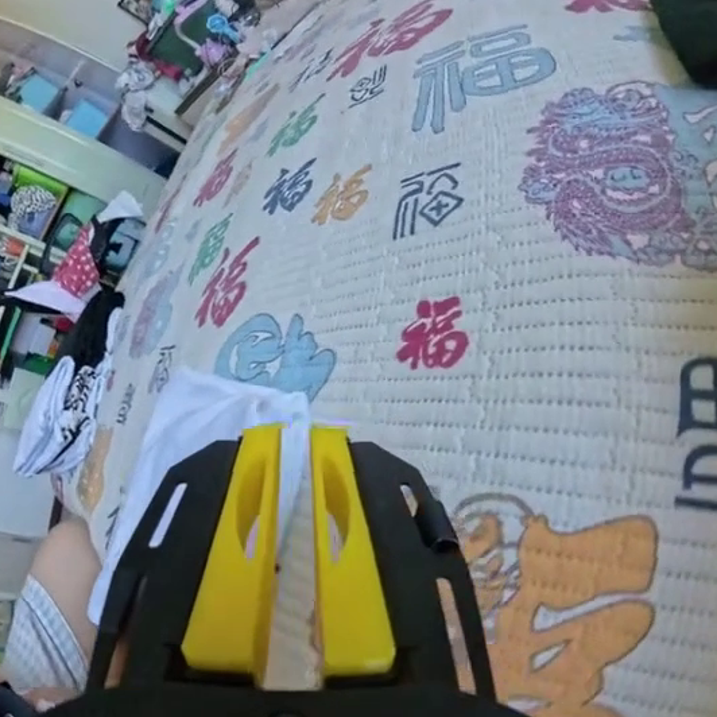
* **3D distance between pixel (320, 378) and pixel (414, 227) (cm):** 11.6
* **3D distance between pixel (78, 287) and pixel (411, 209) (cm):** 128.4
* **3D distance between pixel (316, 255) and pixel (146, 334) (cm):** 36.9
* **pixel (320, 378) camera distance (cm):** 24.7
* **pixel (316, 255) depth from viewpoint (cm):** 30.2
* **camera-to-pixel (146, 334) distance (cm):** 52.6
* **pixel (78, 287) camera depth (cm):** 107.0
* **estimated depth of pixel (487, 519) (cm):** 14.8
